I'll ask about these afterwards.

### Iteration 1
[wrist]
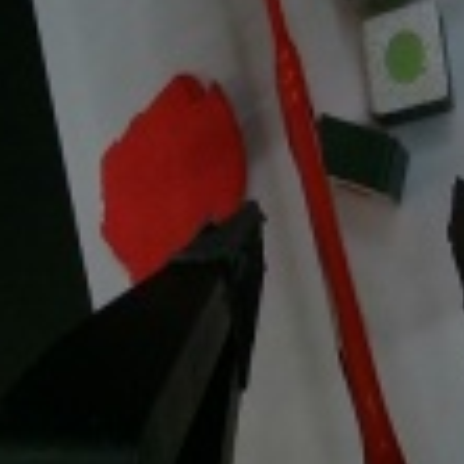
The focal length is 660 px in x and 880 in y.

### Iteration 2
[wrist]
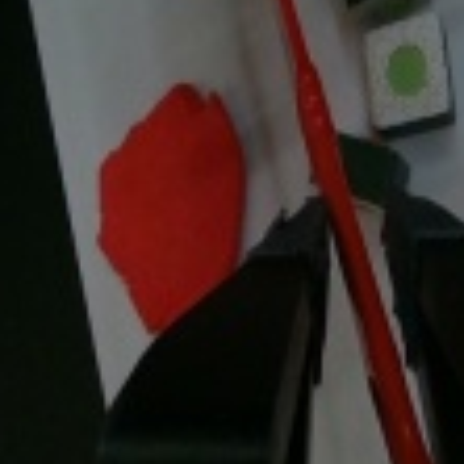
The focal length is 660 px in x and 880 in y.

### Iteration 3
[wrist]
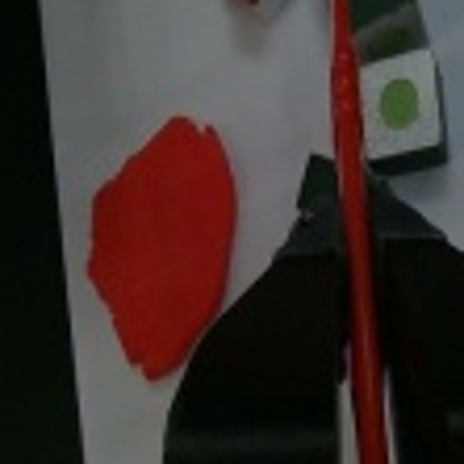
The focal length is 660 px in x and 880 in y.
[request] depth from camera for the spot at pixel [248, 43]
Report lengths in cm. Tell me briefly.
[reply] Maybe 34.7 centimetres.
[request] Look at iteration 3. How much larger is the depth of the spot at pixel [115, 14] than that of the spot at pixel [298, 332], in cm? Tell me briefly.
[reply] Roughly 30.1 centimetres farther from the camera.
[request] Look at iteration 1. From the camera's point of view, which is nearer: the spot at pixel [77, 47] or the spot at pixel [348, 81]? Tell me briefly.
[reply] Going with the spot at pixel [348, 81].
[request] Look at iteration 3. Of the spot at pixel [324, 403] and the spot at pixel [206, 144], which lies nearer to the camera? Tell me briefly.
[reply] The spot at pixel [324, 403] sits closer.
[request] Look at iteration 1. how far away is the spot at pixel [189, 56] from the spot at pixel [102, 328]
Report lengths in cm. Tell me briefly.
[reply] About 26.8 centimetres, straight-line.
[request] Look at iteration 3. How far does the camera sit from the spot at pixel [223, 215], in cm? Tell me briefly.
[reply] Roughly 32.6 centimetres.
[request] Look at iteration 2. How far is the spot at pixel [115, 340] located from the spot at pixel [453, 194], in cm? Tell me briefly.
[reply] Approximately 18.3 centimetres.
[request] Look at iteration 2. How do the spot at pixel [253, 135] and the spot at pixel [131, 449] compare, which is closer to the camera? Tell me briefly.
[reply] Should be the spot at pixel [131, 449].
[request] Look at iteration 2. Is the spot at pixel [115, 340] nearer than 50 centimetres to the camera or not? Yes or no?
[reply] Yes
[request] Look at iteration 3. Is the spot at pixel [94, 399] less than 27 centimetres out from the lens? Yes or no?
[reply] No
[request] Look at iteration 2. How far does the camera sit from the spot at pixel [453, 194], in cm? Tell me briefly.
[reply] Looks like 29.3 centimetres.
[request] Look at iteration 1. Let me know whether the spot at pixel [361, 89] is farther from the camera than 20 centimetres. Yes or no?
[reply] Yes
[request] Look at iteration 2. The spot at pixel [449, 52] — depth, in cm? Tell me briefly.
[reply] The camera is 29.7 centimetres from the spot at pixel [449, 52].
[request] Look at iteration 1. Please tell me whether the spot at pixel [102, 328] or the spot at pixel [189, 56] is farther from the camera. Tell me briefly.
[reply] The spot at pixel [189, 56] is deeper.
